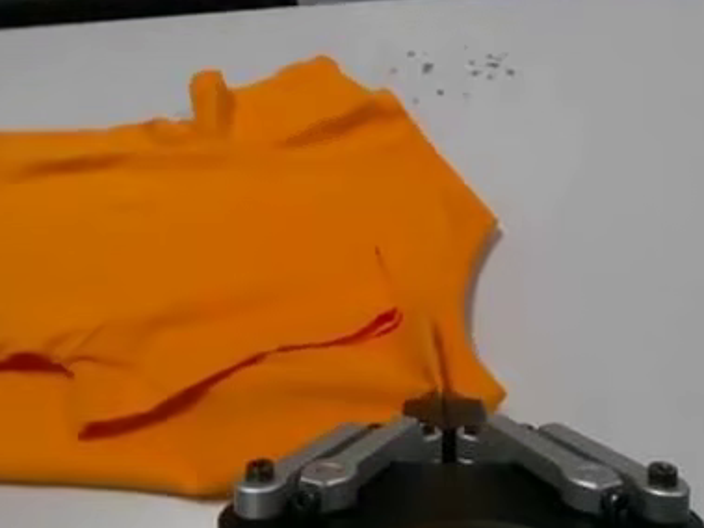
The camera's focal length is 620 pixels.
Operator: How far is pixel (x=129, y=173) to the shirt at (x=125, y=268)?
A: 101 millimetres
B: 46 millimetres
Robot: A
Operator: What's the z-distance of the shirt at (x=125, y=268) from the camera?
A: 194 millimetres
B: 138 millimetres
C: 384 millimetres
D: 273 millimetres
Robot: C
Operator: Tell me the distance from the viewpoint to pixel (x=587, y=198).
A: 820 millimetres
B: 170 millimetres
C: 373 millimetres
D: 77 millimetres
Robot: C
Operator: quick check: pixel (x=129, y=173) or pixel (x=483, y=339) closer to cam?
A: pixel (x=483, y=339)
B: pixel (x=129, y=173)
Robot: A
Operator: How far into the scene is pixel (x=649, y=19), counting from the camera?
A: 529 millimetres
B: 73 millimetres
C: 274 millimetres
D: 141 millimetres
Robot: A
